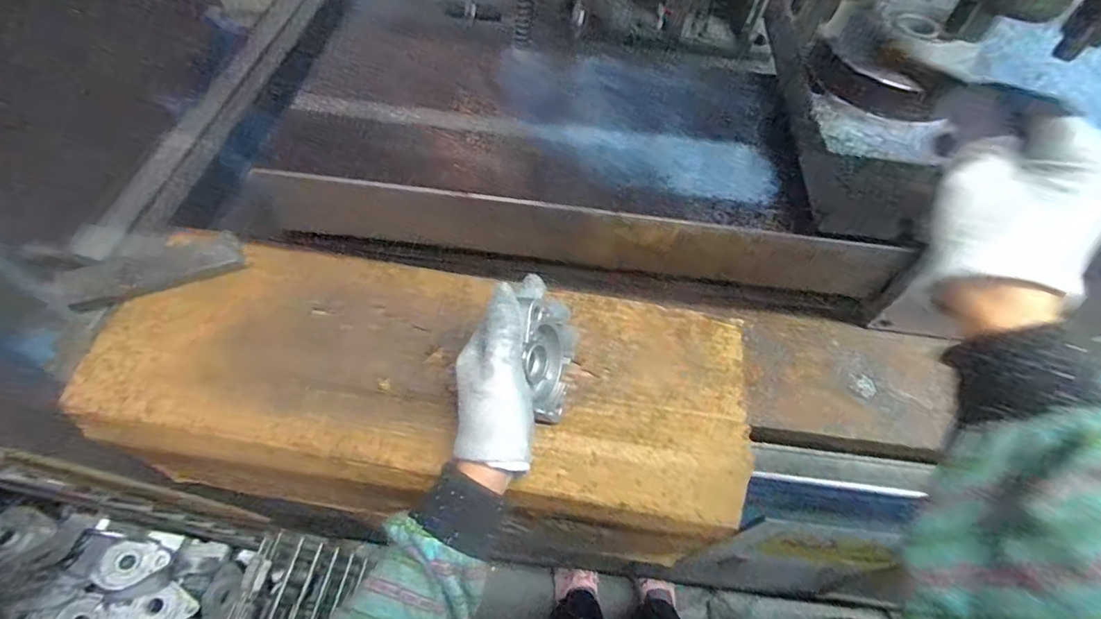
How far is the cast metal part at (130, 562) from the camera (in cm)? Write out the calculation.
Opposite edges: (92, 582), (159, 544)
Real span ≈ 10.2 cm
Span in pixels = sqrt((159 - 92)^2 + (582 - 544)^2) = 77 px
Focal length ≈ 510 px
Distance = focal length * real span / span in pixels = 510 * 10.2 / 77 = 67.6 cm
